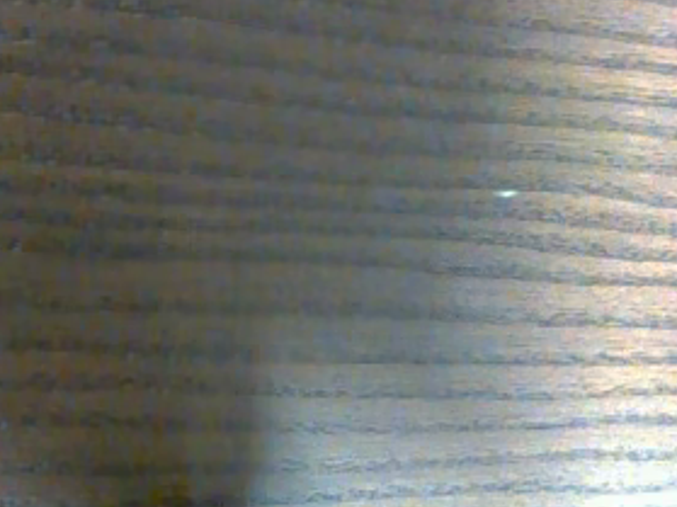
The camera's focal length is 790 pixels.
1. More than 40 millimeters between the camera and the surface at (x=552, y=141)? Yes or no?
yes
2. Range to the surface at (x=401, y=110) in millimeters?
Roughly 91 millimeters from the viewpoint.
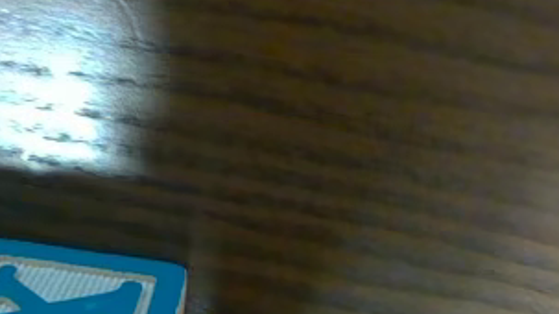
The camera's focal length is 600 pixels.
3. More than 32 millimeters between the camera and the surface at (x=537, y=96)? Yes or no?
yes
4. Range to the surface at (x=519, y=150) in millimeters?
Roughly 79 millimeters from the viewpoint.
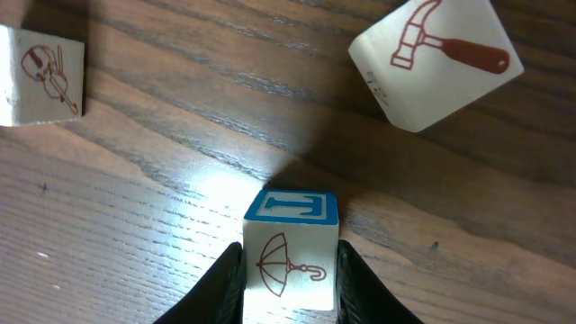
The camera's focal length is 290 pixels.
5. More than 200 millimeters between the camera and the surface at (x=330, y=193)? Yes or no?
no
6. Range to the surface at (x=343, y=79) in millimeters?
Roughly 105 millimeters from the viewpoint.
